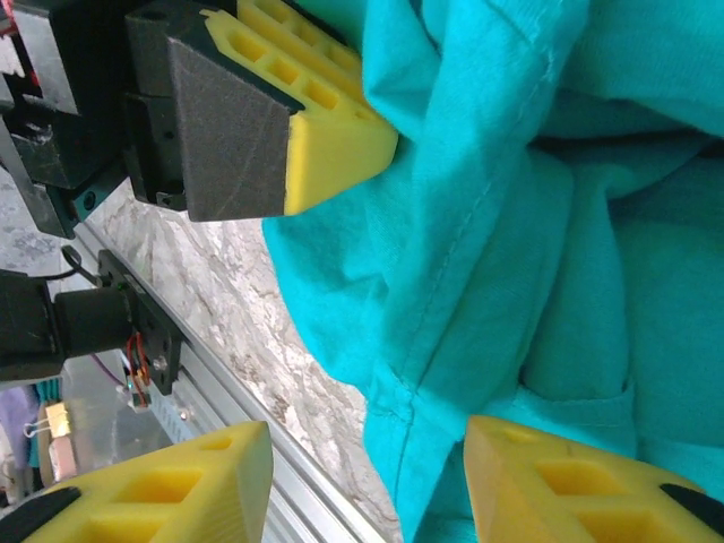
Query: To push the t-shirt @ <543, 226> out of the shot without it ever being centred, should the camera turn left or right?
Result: Left.
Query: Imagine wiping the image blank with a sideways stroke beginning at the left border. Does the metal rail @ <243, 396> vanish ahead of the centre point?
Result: Yes.
